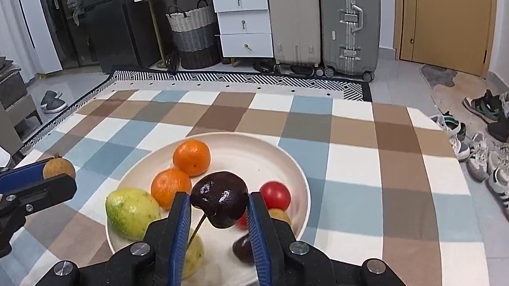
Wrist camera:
Q: With the gripper opened to 1 centimeter, will the dark fruit near (220, 194) fit between the fingers?
A: no
Q: Which one is more distant from the lens: the dark fruit near (220, 194) or the small red tomato near (276, 196)?
A: the small red tomato
Q: Please give distance of the dark fruit near (220, 194) from the small red tomato near (276, 196).
A: 11.7 centimeters
